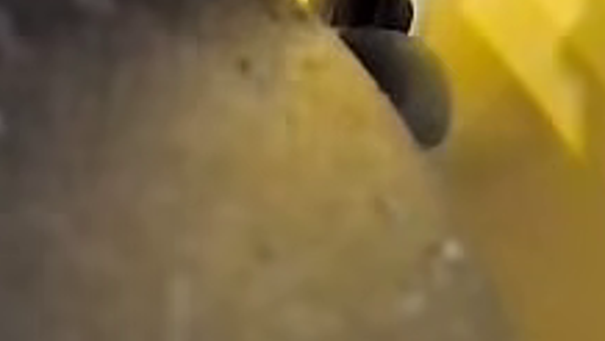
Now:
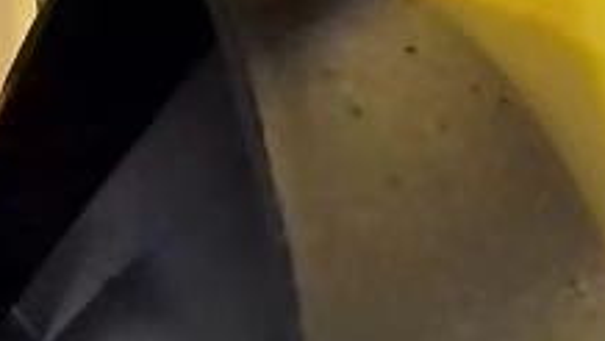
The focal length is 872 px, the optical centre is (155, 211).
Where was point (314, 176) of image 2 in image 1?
moved
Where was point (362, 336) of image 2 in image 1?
moved
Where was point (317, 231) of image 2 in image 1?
moved
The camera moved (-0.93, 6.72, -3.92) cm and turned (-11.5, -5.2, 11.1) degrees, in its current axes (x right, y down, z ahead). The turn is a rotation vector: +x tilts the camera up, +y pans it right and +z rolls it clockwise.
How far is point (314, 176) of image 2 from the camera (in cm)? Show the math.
Same point in image 1: it moved, so can't triangulate
Estimated depth ≈ 7.7 cm
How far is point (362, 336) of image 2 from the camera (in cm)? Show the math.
Same point in image 1: it moved, so can't triangulate
Estimated depth ≈ 7.0 cm
